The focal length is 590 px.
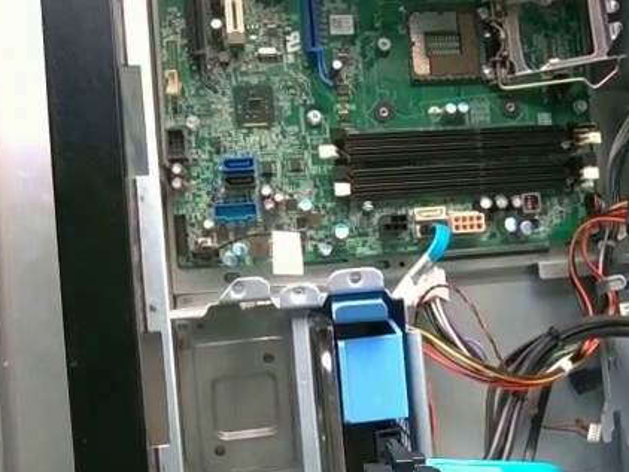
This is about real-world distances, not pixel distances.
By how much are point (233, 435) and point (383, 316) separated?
0.19m

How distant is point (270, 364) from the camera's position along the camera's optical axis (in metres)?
0.33

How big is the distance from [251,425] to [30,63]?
237mm

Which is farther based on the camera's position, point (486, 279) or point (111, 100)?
point (486, 279)

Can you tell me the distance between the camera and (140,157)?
0.17 m

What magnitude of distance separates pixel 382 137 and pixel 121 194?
0.19m

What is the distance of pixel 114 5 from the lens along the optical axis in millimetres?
172

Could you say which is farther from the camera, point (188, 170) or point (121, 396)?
point (188, 170)

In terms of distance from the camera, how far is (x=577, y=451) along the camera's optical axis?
34.1 centimetres

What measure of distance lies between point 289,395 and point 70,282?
0.20 metres

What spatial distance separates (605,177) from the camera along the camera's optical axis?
1.108 ft

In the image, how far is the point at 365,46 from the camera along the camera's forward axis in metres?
0.34

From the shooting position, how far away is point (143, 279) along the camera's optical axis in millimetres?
170

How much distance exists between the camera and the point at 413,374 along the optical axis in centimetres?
18.9

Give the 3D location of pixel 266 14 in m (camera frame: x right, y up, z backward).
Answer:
(-0.027, 0.124, -0.340)

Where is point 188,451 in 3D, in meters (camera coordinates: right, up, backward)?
(-0.069, -0.119, -0.325)

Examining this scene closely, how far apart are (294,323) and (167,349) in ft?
0.13

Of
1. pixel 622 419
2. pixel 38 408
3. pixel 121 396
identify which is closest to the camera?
pixel 121 396

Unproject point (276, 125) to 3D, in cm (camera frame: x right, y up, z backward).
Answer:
(-2.0, 6.1, -33.3)

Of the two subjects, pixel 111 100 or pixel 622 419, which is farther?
pixel 622 419

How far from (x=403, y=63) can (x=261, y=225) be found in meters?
0.12

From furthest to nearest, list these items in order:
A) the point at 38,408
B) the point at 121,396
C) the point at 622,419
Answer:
the point at 38,408 > the point at 622,419 > the point at 121,396

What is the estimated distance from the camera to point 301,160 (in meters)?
0.33
